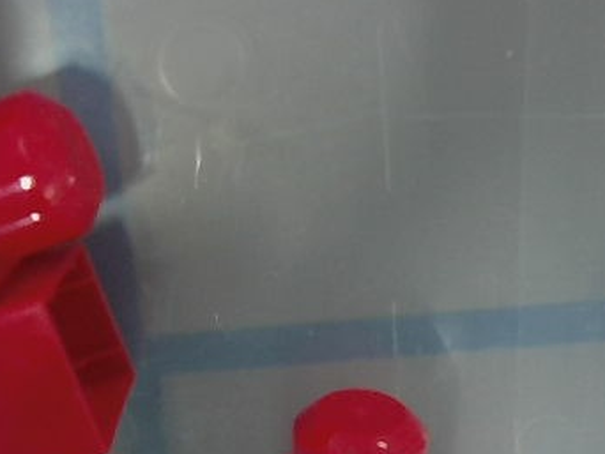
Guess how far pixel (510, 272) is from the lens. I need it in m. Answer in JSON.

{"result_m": 0.178}

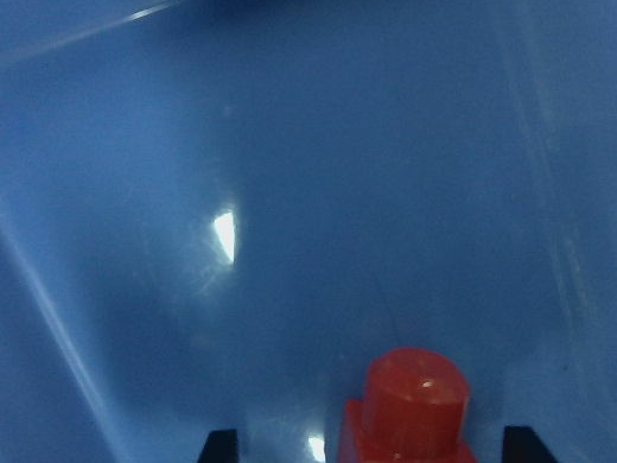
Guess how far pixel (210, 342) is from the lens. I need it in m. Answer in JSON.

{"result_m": 0.153}

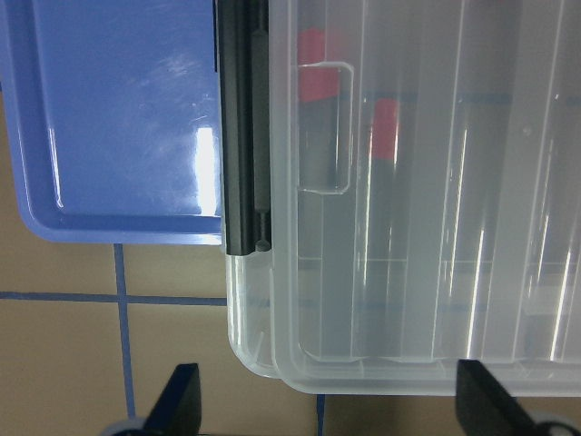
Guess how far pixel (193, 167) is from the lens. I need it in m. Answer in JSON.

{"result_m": 0.456}

